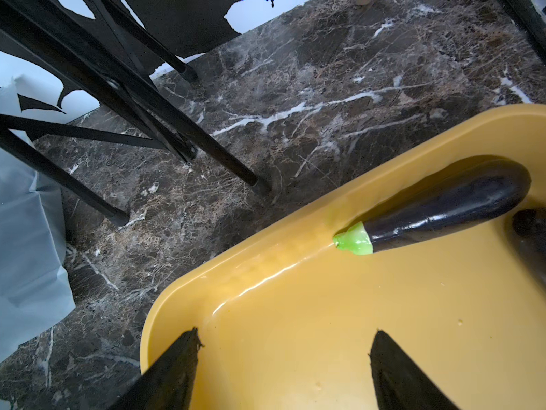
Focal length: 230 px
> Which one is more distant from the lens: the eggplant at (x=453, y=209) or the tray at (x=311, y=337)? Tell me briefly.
the tray
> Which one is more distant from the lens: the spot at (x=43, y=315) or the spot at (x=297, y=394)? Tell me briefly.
the spot at (x=43, y=315)
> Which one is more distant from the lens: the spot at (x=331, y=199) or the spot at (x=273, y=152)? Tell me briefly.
the spot at (x=273, y=152)
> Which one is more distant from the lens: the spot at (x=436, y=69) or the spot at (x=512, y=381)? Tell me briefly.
the spot at (x=436, y=69)
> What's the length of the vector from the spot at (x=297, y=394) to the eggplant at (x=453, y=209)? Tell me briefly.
About 8.0 inches.
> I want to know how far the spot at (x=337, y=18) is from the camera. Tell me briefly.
Looks like 12.0 inches.
